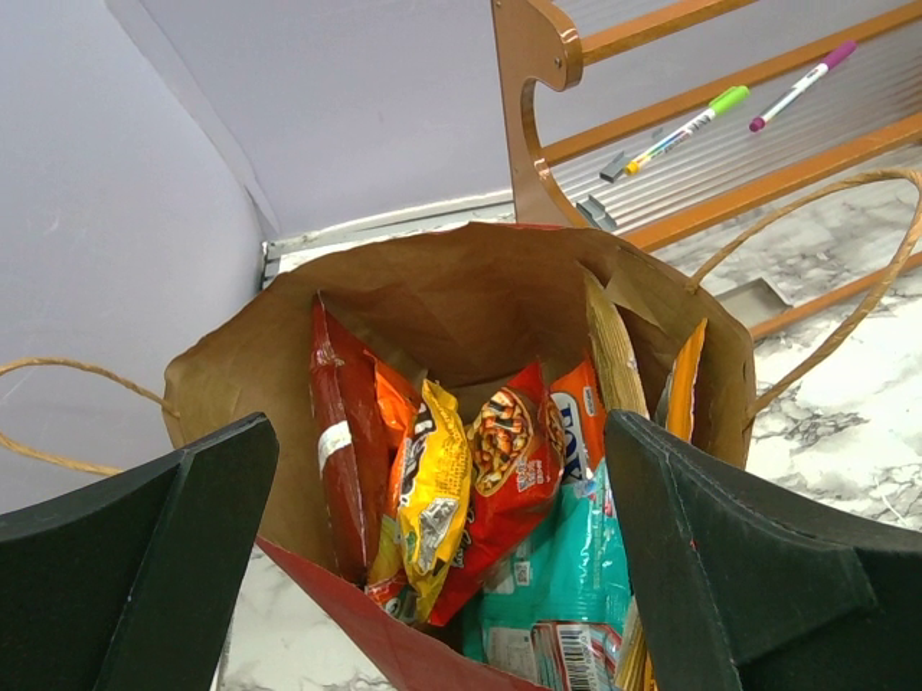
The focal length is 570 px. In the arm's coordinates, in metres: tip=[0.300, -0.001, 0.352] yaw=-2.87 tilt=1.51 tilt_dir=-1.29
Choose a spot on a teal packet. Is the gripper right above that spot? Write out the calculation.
Teal packet: at (545, 622)
Spot straight below the gripper: (508, 597)
Offset right in the picture ≈ 0.019 m
Offset up in the picture ≈ -0.021 m
Picture right, in the arm's axes = (cos(yaw), sin(yaw)) = (cos(-2.87), sin(-2.87)) = (-0.963, -0.268)
Picture up, in the arm's axes = (-sin(yaw), cos(yaw)) = (0.268, -0.963)
Move = offset right · picture right + offset up · picture up = 0.019 · (-0.963, -0.268) + (-0.021) · (0.268, -0.963) = (-0.024, 0.015) m
Target = tip + move = (0.300, -0.001) + (-0.024, 0.015) = (0.276, 0.014) m
Length of the move = √((-0.024)² + 0.015²) = 0.028 m
Lined up (within 0.02 m)? 0.028 ≥ 0.02, so no
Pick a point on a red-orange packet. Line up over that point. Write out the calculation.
Red-orange packet: at (516, 431)
Spot straight below the gripper: (508, 597)
Offset right in the picture ≈ 0.013 m
Offset up in the picture ≈ 0.072 m
Picture right, in the arm's axes = (cos(yaw), sin(yaw)) = (cos(-2.87), sin(-2.87)) = (-0.963, -0.268)
Picture up, in the arm's axes = (-sin(yaw), cos(yaw)) = (0.268, -0.963)
Move = offset right · picture right + offset up · picture up = 0.013 · (-0.963, -0.268) + 0.072 · (0.268, -0.963) = (0.007, -0.073) m
Target = tip + move = (0.300, -0.001) + (0.007, -0.073) = (0.307, -0.074) m
Length of the move = √(0.007² + (-0.073)²) = 0.073 m
Lined up before the move (within 0.02 m)? 0.073 ≥ 0.02, so no
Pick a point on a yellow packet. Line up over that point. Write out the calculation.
Yellow packet: at (437, 454)
Spot straight below the gripper: (508, 597)
Offset right in the picture ≈ -0.030 m
Offset up in the picture ≈ 0.061 m
Picture right, in the arm's axes = (cos(yaw), sin(yaw)) = (cos(-2.87), sin(-2.87)) = (-0.963, -0.268)
Picture up, in the arm's axes = (-sin(yaw), cos(yaw)) = (0.268, -0.963)
Move = offset right · picture right + offset up · picture up = -0.030 · (-0.963, -0.268) + 0.061 · (0.268, -0.963) = (0.045, -0.051) m
Target = tip + move = (0.300, -0.001) + (0.045, -0.051) = (0.345, -0.052) m
Length of the move = √(0.045² + (-0.051)²) = 0.068 m
Lined up before the move (within 0.02 m)? 0.068 ≥ 0.02, so no
